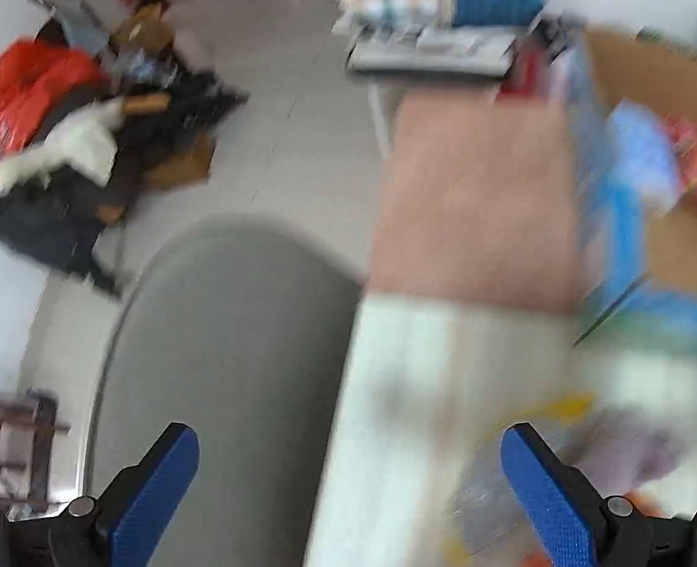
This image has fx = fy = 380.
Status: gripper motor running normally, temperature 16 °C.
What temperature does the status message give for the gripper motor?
The gripper motor temperature is 16 °C.
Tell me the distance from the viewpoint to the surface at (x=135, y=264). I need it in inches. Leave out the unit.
52.7
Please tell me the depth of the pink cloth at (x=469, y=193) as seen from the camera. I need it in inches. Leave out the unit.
11.7
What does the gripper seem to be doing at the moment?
Moving over a table with open jaws
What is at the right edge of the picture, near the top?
It is an open cardboard box with blue on its outside.
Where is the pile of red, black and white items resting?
On the floor
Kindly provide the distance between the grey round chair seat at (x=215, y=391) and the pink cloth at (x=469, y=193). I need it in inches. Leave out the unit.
9.5
